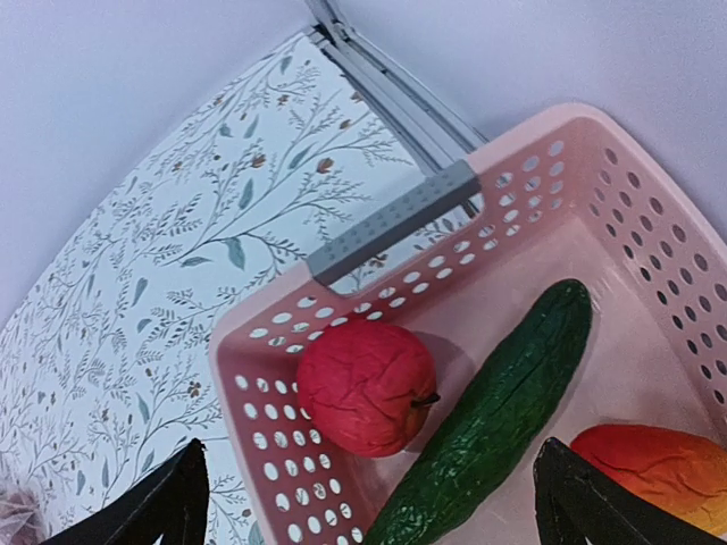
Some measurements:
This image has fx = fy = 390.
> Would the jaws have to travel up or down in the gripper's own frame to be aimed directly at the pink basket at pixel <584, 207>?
For pointing at the pink basket at pixel <584, 207>, the required vertical shift in the gripper's frame is up.
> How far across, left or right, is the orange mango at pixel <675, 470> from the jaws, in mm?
From here, 125 millimeters right.
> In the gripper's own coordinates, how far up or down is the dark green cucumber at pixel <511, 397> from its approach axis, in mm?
For the arm to point straight at the dark green cucumber at pixel <511, 397>, its up/down shift in the gripper's own frame is 24 millimeters down.
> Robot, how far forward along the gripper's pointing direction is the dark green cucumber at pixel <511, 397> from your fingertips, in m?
About 0.048 meters, forward only.
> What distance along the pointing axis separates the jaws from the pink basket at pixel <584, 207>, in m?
That'd be 0.123 meters.
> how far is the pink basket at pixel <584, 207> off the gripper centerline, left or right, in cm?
Probably 12.0 centimeters right.
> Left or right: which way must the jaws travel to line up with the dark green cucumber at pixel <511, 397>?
It's right for the dark green cucumber at pixel <511, 397>.
